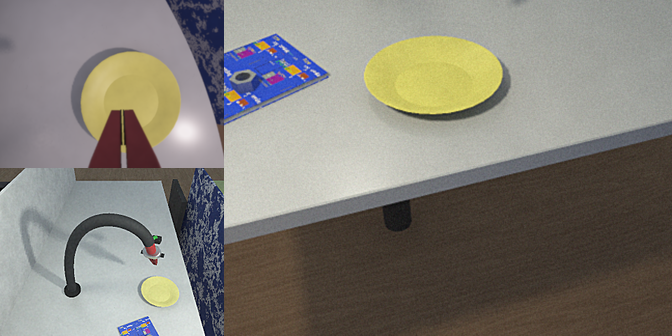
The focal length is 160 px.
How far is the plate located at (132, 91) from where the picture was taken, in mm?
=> Roughly 310 mm
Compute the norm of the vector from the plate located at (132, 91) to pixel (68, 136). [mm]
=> Roughly 159 mm
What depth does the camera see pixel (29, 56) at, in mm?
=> Roughly 299 mm
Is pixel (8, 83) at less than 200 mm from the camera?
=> No
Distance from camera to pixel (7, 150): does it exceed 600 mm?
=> No
